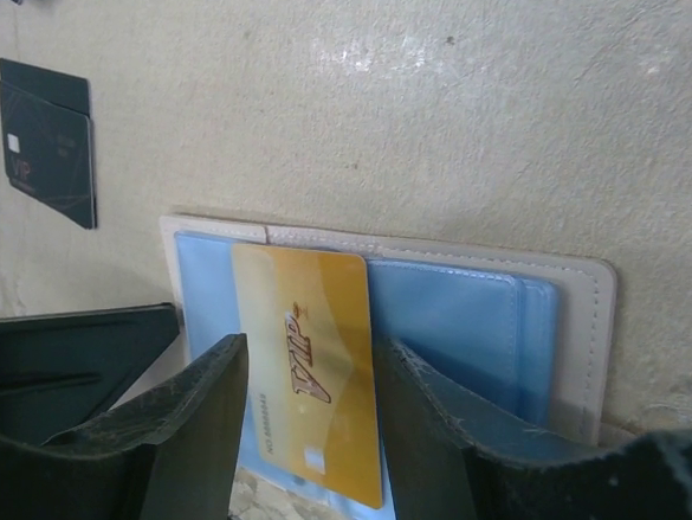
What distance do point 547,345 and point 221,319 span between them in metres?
0.114

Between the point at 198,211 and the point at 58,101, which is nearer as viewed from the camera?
the point at 198,211

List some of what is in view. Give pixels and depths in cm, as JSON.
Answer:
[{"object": "gold card", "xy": [302, 306], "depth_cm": 16.2}]

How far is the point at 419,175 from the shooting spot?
0.140 meters

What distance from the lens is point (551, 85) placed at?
0.116 meters

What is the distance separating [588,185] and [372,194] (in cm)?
5.7

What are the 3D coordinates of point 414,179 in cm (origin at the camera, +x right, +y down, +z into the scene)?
(1.8, -2.2, 14.1)

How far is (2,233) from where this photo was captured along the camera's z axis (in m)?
0.308

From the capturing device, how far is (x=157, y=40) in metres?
0.184

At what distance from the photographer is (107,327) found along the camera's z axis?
190 mm

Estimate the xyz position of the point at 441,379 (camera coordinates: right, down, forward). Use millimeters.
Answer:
(19, 24, 104)

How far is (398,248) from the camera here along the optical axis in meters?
0.149

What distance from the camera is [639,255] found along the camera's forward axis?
0.115 meters

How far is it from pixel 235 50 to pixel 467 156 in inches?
3.36

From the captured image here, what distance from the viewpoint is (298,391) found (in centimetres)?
17.3

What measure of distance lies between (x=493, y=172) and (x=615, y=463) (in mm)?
101

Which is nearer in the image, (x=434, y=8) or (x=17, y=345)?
(x=434, y=8)

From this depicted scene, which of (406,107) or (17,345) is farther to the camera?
(17,345)
